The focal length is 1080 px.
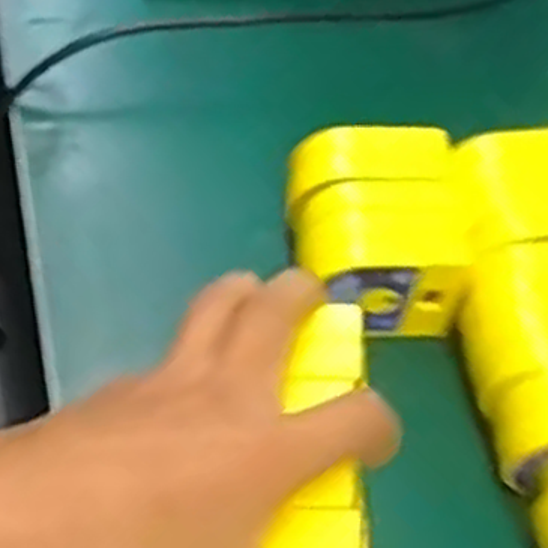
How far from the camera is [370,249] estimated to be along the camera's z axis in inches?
19.63

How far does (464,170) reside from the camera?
0.525m

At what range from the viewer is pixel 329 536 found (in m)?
0.375

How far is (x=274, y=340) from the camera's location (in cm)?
39.5

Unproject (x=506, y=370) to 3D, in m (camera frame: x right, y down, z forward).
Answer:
(0.098, 0.041, 0.472)

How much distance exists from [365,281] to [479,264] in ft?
0.168

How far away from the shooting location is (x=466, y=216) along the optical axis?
1.667ft

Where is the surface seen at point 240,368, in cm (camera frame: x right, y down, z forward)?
(-1.2, 3.4, 38.8)

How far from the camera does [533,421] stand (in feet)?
1.506

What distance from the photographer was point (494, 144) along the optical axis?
538 mm

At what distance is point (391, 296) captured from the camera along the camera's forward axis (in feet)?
1.645

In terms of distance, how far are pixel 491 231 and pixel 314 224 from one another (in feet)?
0.263

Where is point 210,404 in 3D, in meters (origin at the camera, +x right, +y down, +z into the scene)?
(-0.022, 0.045, 0.374)

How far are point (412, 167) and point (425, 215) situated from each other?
2.9cm

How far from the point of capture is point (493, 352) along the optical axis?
0.479m
